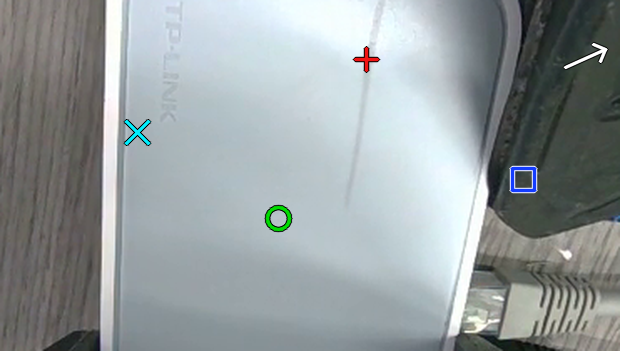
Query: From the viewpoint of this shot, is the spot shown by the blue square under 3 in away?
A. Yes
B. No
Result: B
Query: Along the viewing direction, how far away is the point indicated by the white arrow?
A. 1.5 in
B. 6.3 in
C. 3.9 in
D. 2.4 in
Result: C
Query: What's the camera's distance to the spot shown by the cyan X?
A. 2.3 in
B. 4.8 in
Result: B
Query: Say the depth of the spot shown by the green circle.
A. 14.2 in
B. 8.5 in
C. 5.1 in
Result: C
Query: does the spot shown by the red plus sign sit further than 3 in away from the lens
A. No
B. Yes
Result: B
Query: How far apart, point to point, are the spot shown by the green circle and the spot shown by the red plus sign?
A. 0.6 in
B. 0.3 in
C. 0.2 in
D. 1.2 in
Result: D
